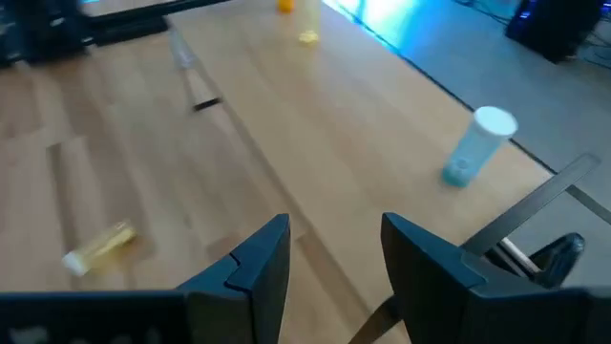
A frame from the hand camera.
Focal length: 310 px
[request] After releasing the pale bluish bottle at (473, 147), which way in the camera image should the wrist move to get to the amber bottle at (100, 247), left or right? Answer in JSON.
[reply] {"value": "left"}
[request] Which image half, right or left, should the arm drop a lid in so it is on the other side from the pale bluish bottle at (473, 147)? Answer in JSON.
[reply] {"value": "left"}
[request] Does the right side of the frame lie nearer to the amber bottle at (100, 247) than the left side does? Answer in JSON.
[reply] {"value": "no"}
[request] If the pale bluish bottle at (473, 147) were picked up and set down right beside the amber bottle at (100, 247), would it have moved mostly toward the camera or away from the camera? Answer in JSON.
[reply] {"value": "away from the camera"}
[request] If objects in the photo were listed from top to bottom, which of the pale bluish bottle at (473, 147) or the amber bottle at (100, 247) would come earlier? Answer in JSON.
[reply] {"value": "the pale bluish bottle"}
